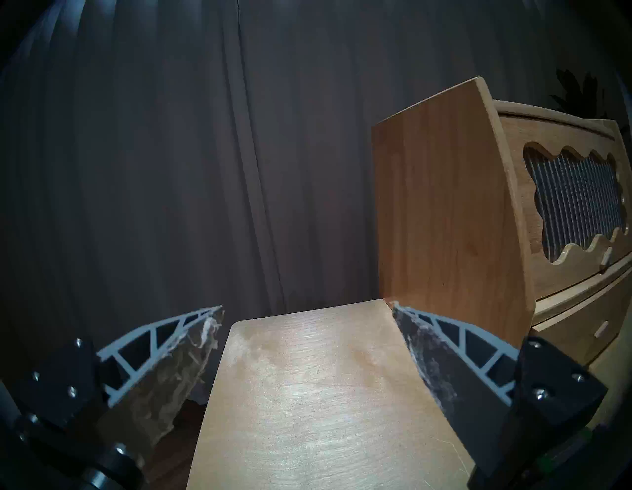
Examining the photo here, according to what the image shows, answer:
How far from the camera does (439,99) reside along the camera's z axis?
0.266m

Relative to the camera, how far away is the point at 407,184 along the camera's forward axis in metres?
0.384

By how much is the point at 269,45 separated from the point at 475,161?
3.352 ft

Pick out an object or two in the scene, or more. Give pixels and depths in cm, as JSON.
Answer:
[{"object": "cabinet", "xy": [444, 222], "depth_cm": 30.6}]

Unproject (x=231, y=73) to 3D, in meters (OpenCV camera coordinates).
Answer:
(-0.321, -0.675, 0.867)

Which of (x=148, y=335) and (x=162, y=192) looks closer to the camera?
(x=148, y=335)

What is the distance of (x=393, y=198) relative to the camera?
0.440 meters

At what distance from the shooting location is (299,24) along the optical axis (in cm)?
86.6

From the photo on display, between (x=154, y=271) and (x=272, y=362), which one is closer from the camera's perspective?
(x=272, y=362)

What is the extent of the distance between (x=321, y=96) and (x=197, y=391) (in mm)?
1522

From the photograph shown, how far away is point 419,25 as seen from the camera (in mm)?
917

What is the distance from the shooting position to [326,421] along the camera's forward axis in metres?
0.296

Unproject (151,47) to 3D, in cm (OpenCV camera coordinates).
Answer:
(-66.7, -81.2, 78.7)

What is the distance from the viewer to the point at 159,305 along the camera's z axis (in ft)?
3.422

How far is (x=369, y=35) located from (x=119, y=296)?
1.635m

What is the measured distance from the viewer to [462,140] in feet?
0.803

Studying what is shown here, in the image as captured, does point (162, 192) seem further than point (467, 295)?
Yes

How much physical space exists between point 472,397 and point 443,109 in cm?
31.1
